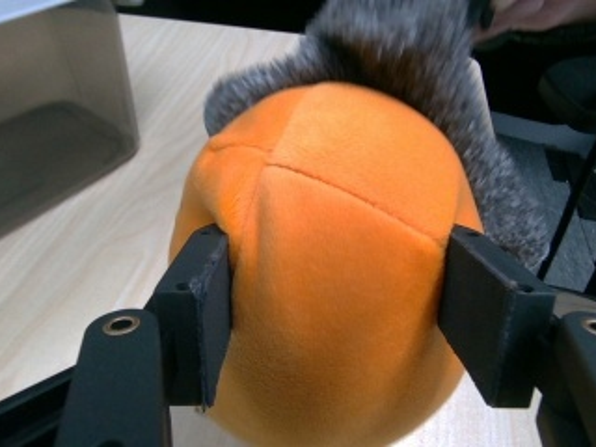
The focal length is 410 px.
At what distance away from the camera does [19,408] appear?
0.200 ft

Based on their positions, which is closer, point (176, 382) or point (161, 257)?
point (176, 382)

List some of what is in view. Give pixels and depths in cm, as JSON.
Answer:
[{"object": "ball", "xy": [341, 224], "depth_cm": 8.6}]

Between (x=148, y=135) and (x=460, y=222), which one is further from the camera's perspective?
(x=148, y=135)

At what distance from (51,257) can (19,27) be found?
128 millimetres

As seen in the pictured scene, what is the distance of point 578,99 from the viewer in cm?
30.8

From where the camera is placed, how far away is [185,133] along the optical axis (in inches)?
13.06

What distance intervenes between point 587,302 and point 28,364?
44.5 cm

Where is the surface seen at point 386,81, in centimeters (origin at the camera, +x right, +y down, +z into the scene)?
(2.9, -4.7, 13.2)

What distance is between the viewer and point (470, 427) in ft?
0.611

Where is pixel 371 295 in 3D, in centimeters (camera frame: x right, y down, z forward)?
(1.6, 1.5, 8.7)

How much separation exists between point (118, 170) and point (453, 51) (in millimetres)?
249

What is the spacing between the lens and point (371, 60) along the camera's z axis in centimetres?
13.0

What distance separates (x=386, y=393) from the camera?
9.1 centimetres

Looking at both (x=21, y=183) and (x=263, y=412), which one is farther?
(x=21, y=183)

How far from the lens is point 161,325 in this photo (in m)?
0.069

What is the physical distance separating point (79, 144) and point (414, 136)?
260 mm

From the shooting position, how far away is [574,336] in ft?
0.206
